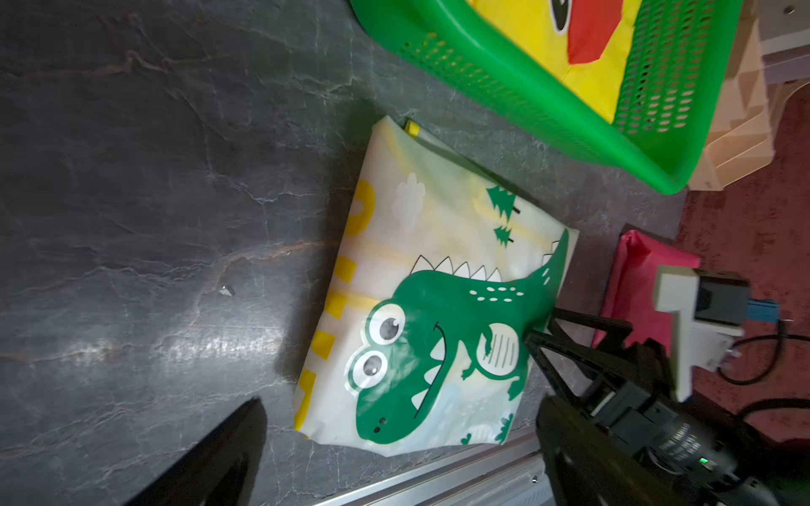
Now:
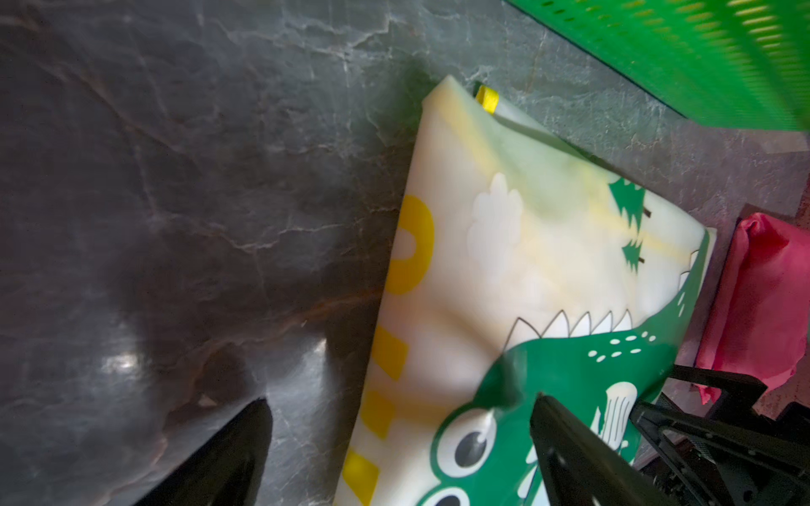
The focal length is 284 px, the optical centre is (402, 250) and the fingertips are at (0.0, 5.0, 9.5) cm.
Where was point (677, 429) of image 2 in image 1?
[548, 347]
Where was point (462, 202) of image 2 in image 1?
[390, 185]
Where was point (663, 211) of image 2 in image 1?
[529, 211]
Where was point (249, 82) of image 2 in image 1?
[269, 106]
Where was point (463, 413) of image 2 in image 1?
[385, 304]
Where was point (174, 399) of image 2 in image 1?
[206, 286]
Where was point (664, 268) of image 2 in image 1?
[529, 248]
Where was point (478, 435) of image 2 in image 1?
[394, 321]
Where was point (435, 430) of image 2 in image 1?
[368, 313]
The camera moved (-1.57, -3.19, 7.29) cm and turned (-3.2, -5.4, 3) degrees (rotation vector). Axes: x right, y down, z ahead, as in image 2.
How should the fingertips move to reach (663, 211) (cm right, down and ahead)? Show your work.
Same point in image 1: (529, 211)
Lens distortion: small
Without the rotation = (529, 211) rotated by (3.2, 5.4, -3) degrees = (561, 185)
Disparity in x = 561 - 663 = -102 px
Pixels from centre = 561 - 402 = 159 px
Depth = (focal length · move right - pixels from centre · move ahead) / disparity = (284 · (-1.57) - 159 · 7.29) / (-102) = (-445.88 - 1159.11) / (-102) = -1604.99 / (-102) = 15.7 cm
Right of the camera = (x - centre x) · depth / focal length = (663 - 402) · 15.7 / 284 = 14.4 cm
Down from the camera = (y - centre y) · depth / focal length = (211 - 250) · 15.7 / 284 = -2.2 cm
Offset = (right, down, depth) - fingertips = (14.4, -2.2, 15.7) - (0.0, 5.0, 9.5) = (14.4, -7.2, 6.2) cm
Would the fingertips close on that exact spot? no
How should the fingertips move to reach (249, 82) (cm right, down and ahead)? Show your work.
Same point in image 1: (269, 106)
Lens distortion: small
Without the rotation = (269, 106) rotated by (3.2, 5.4, -3) degrees = (289, 98)
Disparity in x = 289 - 249 = 40 px
Pixels from centre = 289 - 402 = -113 px
Depth = (focal length · move right - pixels from centre · move ahead) / disparity = (284 · (-1.57) - (-113) · 7.29) / 40 = (-445.88 - (-823.77)) / 40 = 377.89 / 40 = 9.4 cm
Right of the camera ≈ -5.1 cm
Down from the camera ≈ -5.3 cm
Offset = (right, down, depth) - fingertips = (-5.1, -5.3, 9.4) - (0.0, 5.0, 9.5) = (-5.1, -10.3, -0.1) cm
Would the fingertips close on that exact spot? no
